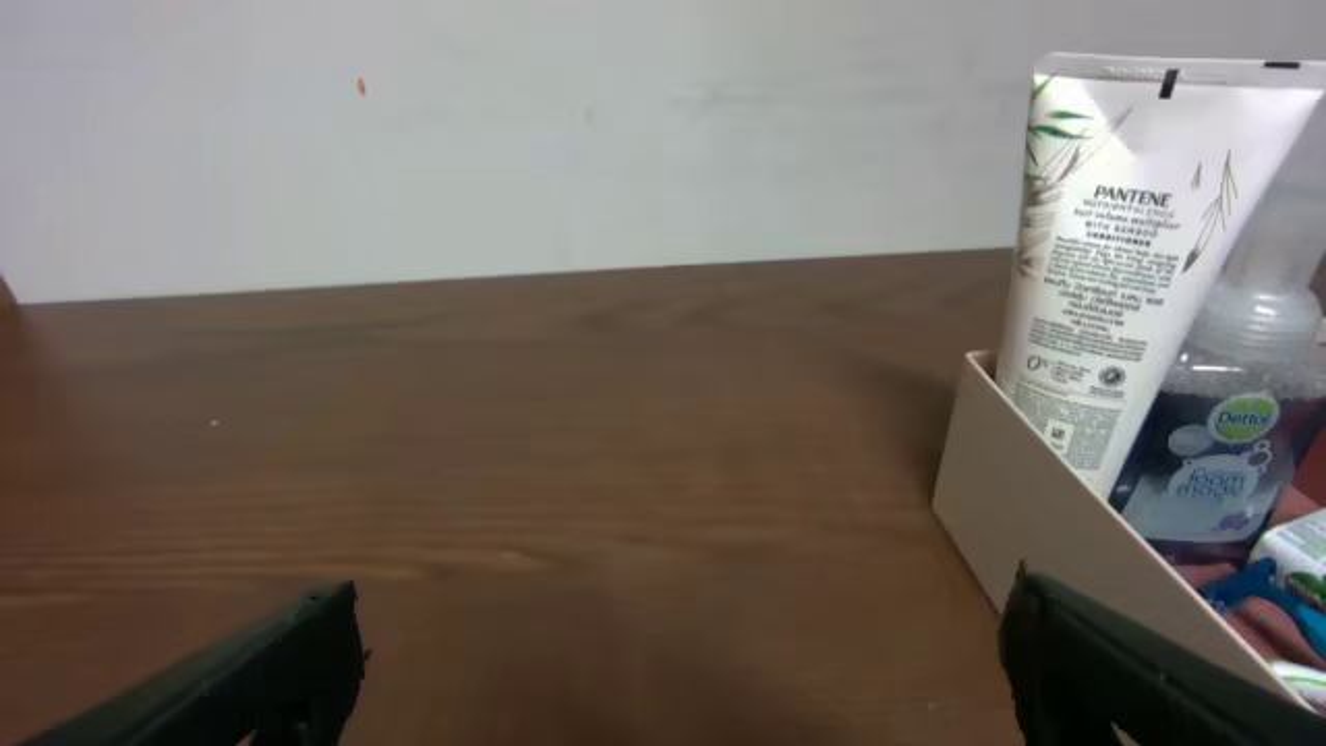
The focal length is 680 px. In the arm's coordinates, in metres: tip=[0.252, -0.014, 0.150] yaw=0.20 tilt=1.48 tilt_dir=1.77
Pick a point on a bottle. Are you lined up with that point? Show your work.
Bottle: at (1235, 415)
Where the gripper would land if lowered vertically: below the picture
Error right in the picture ≈ 0.221 m
Error up in the picture ≈ 0.148 m
Picture right, in the arm's axes = (cos(yaw), sin(yaw)) = (cos(0.20), sin(0.20)) = (0.980, 0.199)
Picture up, in the arm's axes = (-sin(yaw), cos(yaw)) = (-0.199, 0.980)
Move = error right · picture right + error up · picture up = 0.221 · (0.980, 0.199) + 0.148 · (-0.199, 0.980) = (0.187, 0.189) m
Target = tip + move = (0.252, -0.014) + (0.187, 0.189) = (0.439, 0.175) m
Distance to move = √(0.187² + 0.189²) = 0.266 m
Lined up (within 0.02 m)? 0.266 ≥ 0.02, so no
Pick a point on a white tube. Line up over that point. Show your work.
White tube: at (1163, 135)
Where the gripper would land if lowered vertically: below the picture
Error right in the picture ≈ 0.157 m
Error up in the picture ≈ 0.154 m
Picture right, in the arm's axes = (cos(yaw), sin(yaw)) = (cos(0.20), sin(0.20)) = (0.980, 0.199)
Picture up, in the arm's axes = (-sin(yaw), cos(yaw)) = (-0.199, 0.980)
Move = error right · picture right + error up · picture up = 0.157 · (0.980, 0.199) + 0.154 · (-0.199, 0.980) = (0.123, 0.182) m
Target = tip + move = (0.252, -0.014) + (0.123, 0.182) = (0.375, 0.168) m
Distance to move = √(0.123² + 0.182²) = 0.220 m
Lined up before the move (within 0.02 m)? 0.220 ≥ 0.02, so no
